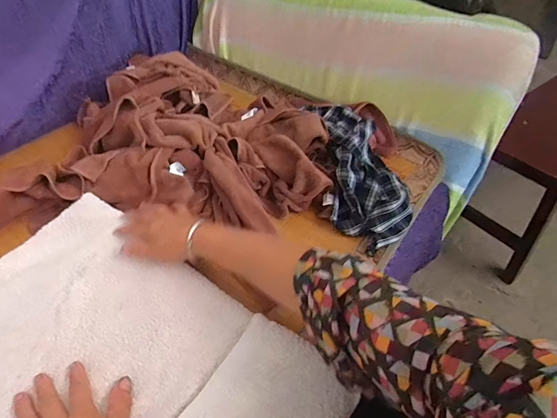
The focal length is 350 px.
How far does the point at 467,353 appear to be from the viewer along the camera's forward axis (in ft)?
0.832

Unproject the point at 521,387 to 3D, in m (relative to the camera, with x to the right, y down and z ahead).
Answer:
(0.142, 0.104, 0.207)

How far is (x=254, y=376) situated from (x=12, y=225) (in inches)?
18.94

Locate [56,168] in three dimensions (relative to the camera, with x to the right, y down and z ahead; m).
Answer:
(-0.375, -0.069, 0.596)

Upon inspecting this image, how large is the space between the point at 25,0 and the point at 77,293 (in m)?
0.574

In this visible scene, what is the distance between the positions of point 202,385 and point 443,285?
862mm

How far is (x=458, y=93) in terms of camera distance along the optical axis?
0.726 metres

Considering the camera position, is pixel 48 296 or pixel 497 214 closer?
pixel 48 296

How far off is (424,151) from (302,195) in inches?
12.70

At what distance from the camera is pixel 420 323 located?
0.288m

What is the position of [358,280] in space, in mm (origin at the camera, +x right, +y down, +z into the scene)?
(80, 72, 354)

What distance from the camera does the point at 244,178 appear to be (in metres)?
0.599

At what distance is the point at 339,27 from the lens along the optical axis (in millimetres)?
765

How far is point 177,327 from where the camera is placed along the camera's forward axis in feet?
1.493

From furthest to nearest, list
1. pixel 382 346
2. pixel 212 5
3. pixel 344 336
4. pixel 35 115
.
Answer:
pixel 212 5, pixel 35 115, pixel 344 336, pixel 382 346

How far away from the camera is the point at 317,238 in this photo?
0.574 m

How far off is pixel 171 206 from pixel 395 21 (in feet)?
1.908

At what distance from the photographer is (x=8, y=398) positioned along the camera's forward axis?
0.399m

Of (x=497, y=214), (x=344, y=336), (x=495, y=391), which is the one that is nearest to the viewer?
(x=495, y=391)

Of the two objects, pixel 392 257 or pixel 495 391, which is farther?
pixel 392 257

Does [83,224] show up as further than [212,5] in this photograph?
No

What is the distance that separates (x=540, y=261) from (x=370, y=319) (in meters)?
1.015

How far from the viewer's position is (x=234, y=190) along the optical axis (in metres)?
0.575
